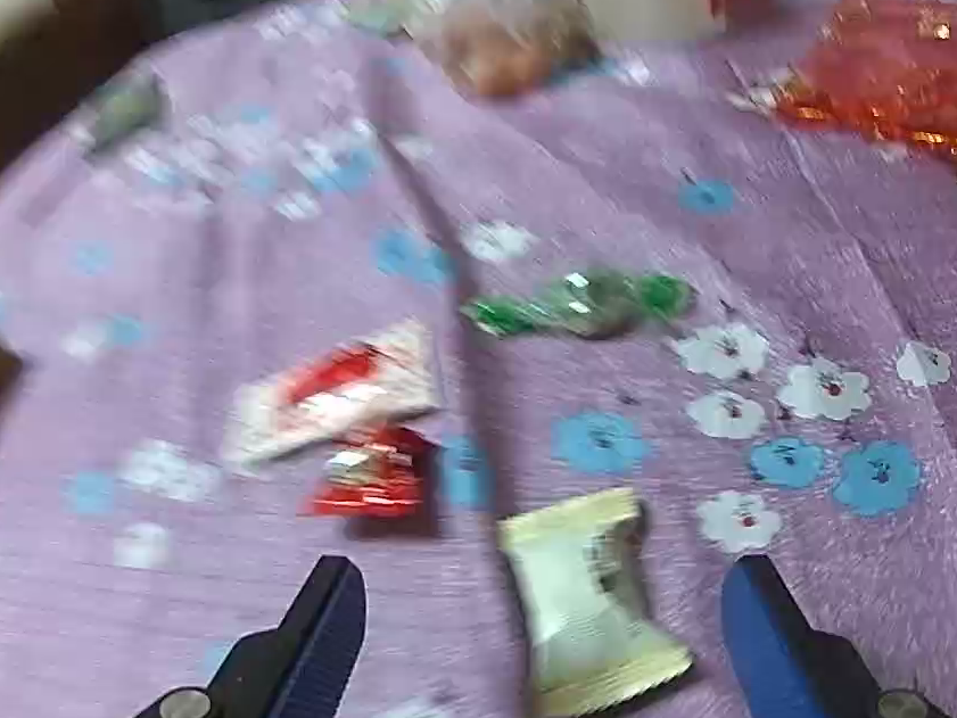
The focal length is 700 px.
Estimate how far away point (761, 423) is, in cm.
19.3
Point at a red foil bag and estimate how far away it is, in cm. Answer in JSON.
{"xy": [916, 69], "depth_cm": 28.2}
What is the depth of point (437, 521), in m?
0.192
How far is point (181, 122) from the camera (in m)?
0.471
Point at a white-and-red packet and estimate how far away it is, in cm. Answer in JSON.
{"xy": [336, 394], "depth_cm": 22.3}
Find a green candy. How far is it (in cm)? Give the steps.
Location: (586, 303)
Endpoints: (468, 304), (692, 304)
Apparent size = 692 − 468 = 224 px
Real size ≈ 7.6 cm
Distance = focal length × real size / apparent size = 700 × 7.6 / 224 = 23.8 cm
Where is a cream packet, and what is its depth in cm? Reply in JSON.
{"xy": [597, 605], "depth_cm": 15.8}
